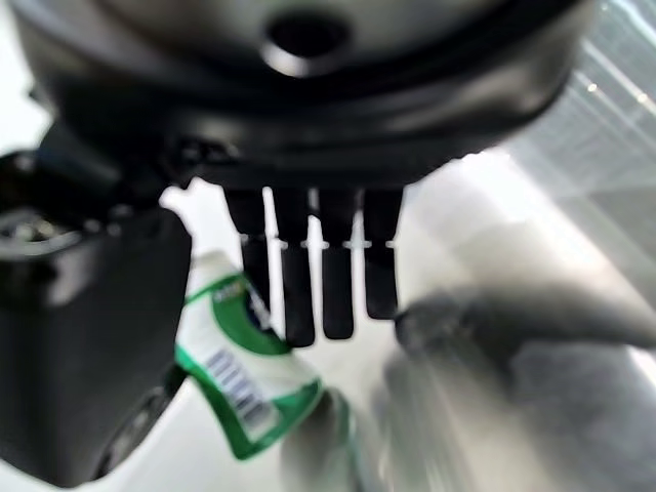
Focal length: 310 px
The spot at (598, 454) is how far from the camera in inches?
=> 6.3 inches
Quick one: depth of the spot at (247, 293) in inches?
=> 4.9 inches
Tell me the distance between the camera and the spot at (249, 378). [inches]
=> 4.3 inches
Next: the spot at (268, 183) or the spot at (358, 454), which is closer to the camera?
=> The spot at (268, 183)
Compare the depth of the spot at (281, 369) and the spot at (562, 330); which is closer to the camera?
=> The spot at (281, 369)
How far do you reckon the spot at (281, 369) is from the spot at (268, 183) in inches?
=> 2.8 inches
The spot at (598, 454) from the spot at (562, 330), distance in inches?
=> 2.6 inches
